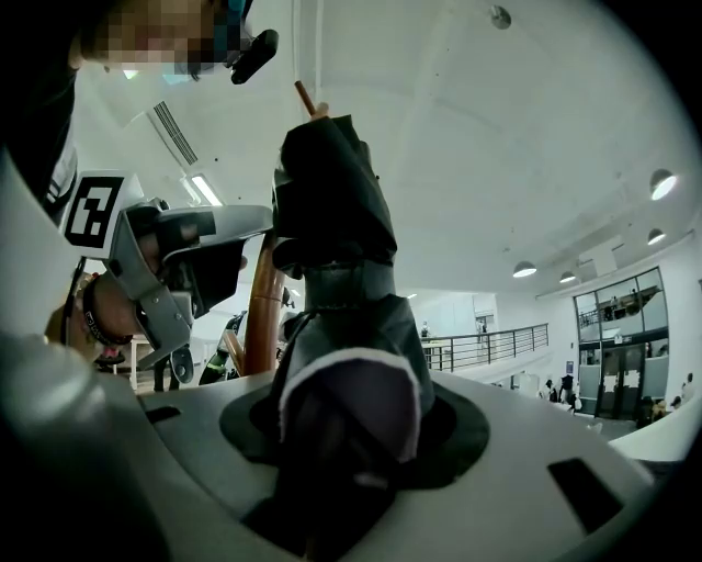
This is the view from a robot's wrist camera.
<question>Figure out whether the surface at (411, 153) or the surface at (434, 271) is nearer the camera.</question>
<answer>The surface at (411, 153) is nearer the lens.</answer>
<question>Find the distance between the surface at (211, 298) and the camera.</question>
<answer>The surface at (211, 298) sits about 0.5 feet away.</answer>
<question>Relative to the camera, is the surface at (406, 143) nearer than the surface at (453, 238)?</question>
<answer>yep</answer>
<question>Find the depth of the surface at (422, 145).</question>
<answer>Somewhere near 6.0 feet.</answer>
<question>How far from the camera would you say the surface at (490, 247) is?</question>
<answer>It's about 11.4 feet away.</answer>
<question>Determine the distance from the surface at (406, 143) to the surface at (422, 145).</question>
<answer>Roughly 0.8 feet.</answer>
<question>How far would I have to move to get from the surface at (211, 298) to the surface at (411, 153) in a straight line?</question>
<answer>9.2 feet or so.</answer>
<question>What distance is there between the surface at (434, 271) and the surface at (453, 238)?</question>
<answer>Roughly 3.6 feet.</answer>
